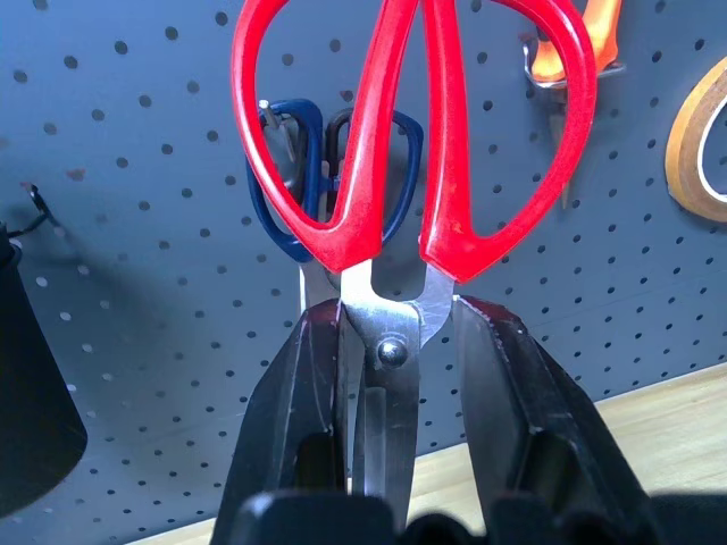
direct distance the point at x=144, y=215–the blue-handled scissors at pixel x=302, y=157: 97 millimeters
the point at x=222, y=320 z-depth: 280 millimeters
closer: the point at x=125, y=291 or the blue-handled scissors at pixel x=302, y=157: the blue-handled scissors at pixel x=302, y=157
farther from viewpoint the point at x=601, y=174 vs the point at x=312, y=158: the point at x=601, y=174
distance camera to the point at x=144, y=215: 243 millimeters
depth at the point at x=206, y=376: 299 millimeters
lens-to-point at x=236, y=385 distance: 307 millimeters
